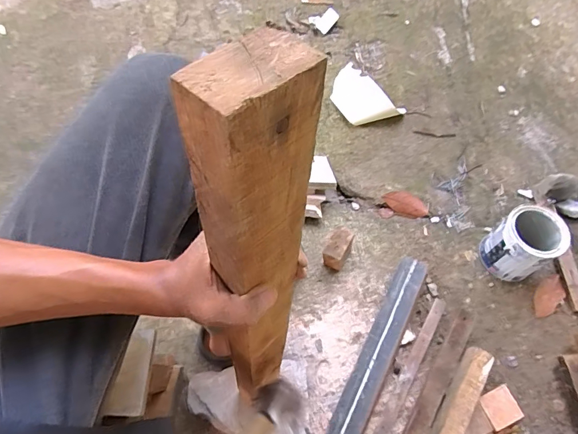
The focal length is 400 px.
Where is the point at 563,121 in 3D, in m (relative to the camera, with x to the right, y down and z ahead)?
(0.694, -0.240, 1.017)

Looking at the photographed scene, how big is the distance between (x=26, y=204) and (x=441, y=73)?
3.392 feet

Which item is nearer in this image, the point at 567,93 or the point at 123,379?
the point at 123,379

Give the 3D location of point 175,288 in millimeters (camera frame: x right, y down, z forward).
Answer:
(-91, 57, 323)

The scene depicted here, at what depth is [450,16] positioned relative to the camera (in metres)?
1.18

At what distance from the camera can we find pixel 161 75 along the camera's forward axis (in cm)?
38.2

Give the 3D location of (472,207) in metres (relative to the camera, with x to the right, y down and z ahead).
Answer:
(0.415, -0.021, 0.912)

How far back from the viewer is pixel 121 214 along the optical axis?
1.225 ft

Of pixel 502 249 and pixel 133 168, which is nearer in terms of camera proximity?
pixel 133 168

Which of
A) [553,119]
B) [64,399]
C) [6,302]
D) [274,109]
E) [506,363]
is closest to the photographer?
[274,109]

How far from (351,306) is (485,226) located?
359 mm

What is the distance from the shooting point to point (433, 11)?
1.18m

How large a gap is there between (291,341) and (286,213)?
0.57 m

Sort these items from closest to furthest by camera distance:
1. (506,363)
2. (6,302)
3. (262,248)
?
1. (262,248)
2. (6,302)
3. (506,363)

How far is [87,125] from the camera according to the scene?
379mm

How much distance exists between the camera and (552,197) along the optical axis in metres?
0.87

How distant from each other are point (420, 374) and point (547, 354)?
252mm

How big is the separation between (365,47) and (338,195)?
46.7 centimetres

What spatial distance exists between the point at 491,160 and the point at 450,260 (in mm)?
294

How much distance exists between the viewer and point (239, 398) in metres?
0.66

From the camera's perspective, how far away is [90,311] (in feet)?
1.07

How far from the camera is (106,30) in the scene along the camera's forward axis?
1086 millimetres
